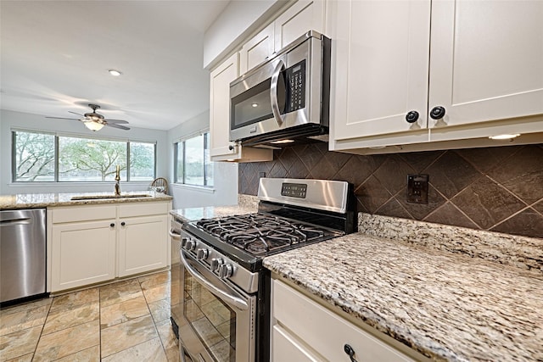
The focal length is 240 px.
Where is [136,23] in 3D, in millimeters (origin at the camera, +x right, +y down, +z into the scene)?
(-1063, -1239, 1887)

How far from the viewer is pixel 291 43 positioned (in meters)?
1.15

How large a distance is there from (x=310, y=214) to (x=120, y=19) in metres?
2.04

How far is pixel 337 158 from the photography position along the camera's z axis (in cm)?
145

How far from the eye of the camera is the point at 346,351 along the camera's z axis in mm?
624

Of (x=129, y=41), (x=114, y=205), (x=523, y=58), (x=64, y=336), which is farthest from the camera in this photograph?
(x=114, y=205)

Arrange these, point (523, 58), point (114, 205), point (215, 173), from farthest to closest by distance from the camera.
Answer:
point (215, 173)
point (114, 205)
point (523, 58)

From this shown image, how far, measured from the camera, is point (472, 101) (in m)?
0.69

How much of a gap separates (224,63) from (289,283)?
1.73 m

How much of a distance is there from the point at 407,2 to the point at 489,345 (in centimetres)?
100

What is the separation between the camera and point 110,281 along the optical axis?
2648 mm

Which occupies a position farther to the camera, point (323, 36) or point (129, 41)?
point (129, 41)

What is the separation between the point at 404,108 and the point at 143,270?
10.0 feet

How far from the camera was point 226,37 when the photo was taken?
1745 mm

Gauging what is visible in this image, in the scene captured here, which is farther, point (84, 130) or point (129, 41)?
point (84, 130)

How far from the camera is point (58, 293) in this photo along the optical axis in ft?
7.83

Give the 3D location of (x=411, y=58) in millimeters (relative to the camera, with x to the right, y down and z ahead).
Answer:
(477, -417, 815)

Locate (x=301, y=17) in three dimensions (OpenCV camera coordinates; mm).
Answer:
(153, -832, 1221)

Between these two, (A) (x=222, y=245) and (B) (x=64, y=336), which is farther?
(B) (x=64, y=336)

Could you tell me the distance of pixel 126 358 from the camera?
1595 mm

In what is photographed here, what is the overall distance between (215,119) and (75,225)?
1801mm

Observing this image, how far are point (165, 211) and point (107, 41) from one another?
1783 mm

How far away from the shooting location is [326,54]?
1.10m
